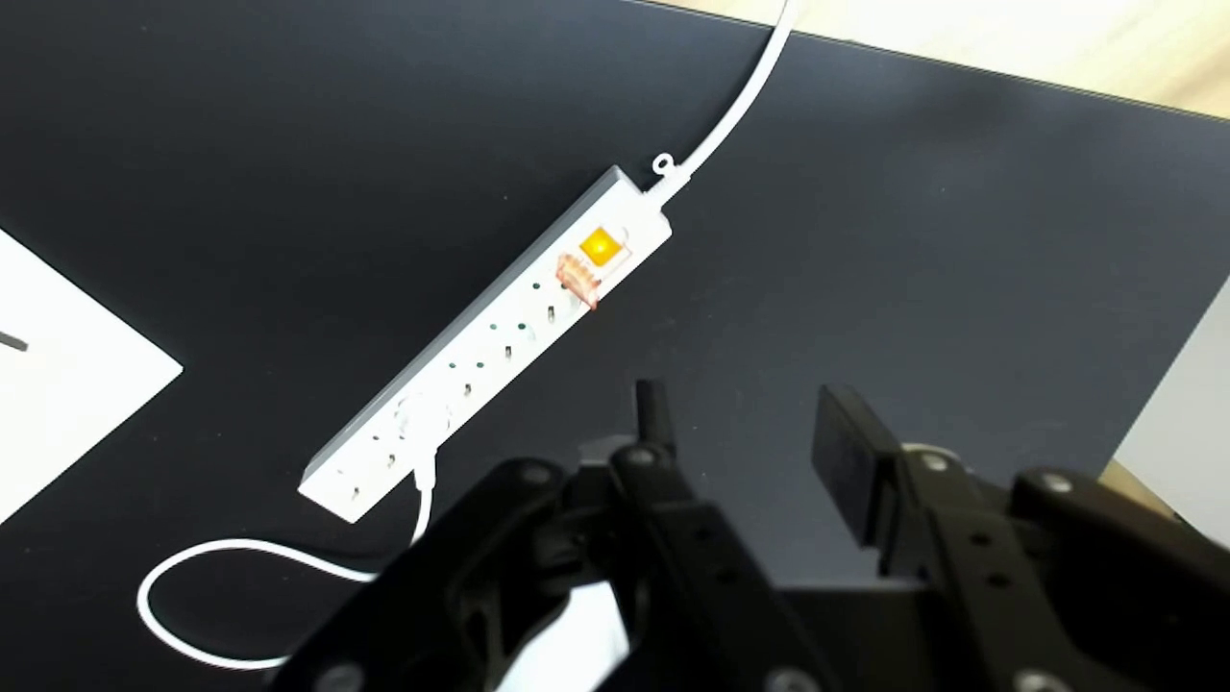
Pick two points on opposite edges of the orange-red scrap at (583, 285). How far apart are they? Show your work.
Actual span: about 3.6 cm
Opposite edges: (558, 260), (599, 301)
Apparent span = sqrt((599 - 558)^2 + (301 - 260)^2) = 58 px
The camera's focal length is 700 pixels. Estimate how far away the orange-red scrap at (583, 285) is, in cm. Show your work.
Depth = focal length * actual span / apparent span = 700 * 3.6 / 58 = 43.4 cm
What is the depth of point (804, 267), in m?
0.506
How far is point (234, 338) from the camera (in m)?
0.488
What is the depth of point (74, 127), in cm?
41.2
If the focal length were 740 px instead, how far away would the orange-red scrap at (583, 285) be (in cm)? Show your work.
Depth = focal length * actual span / apparent span = 740 * 3.6 / 58 = 45.9 cm
